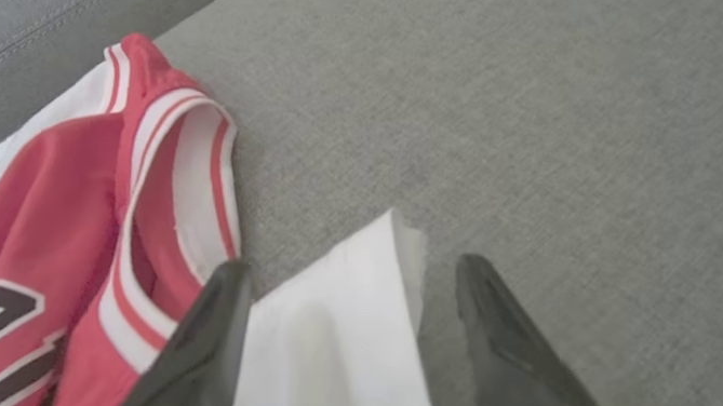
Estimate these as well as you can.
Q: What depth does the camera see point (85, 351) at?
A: ~14.2 centimeters.
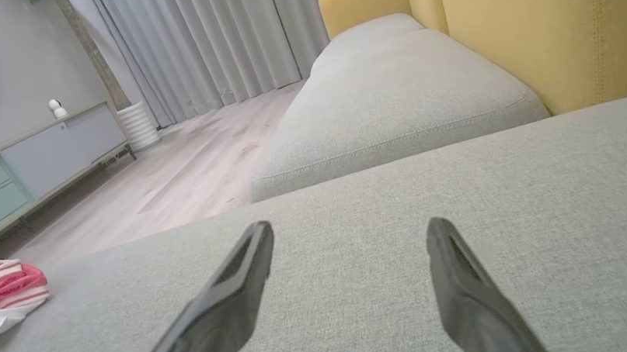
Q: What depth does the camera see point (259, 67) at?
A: ~398.1 centimeters.
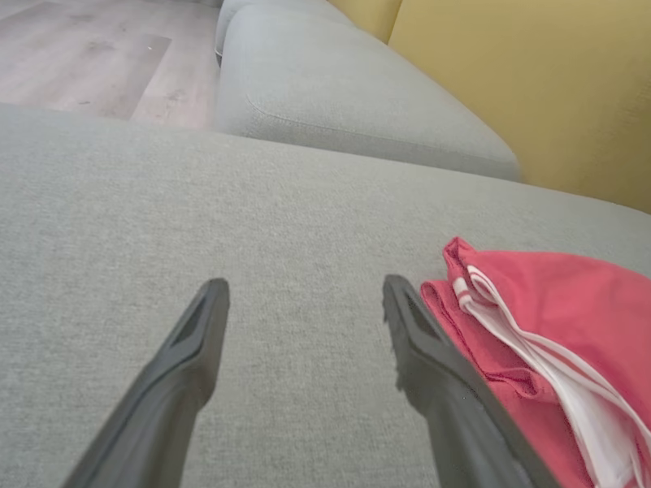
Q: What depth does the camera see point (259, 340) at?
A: ~20.6 centimeters.
